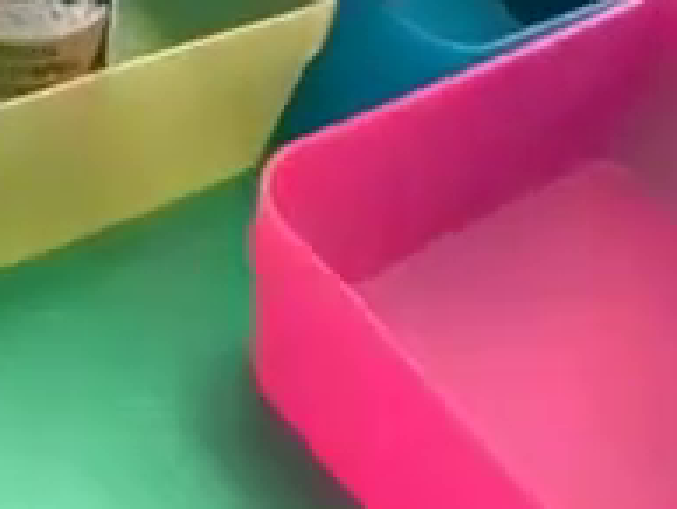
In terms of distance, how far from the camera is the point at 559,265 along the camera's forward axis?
357 mm

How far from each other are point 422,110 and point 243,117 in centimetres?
5.7

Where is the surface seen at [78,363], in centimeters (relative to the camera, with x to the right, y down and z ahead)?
(-6.6, 2.8, 29.6)

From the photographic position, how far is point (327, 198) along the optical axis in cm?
28.7

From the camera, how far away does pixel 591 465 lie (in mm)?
312

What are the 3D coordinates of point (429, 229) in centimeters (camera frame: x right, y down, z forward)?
(2.7, -0.6, 34.0)

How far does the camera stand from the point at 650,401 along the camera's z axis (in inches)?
13.06

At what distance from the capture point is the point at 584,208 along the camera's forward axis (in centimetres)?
37.6

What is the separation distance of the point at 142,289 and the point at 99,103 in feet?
0.200

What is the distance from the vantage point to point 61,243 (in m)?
0.318

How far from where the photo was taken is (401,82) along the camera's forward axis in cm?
32.0

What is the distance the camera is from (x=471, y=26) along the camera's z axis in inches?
16.83

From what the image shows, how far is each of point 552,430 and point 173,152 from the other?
5.06 inches

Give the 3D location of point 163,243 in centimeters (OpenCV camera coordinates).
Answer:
(-4.9, -0.2, 32.7)

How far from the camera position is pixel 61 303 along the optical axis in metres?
0.307

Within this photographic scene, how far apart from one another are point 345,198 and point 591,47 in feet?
0.310
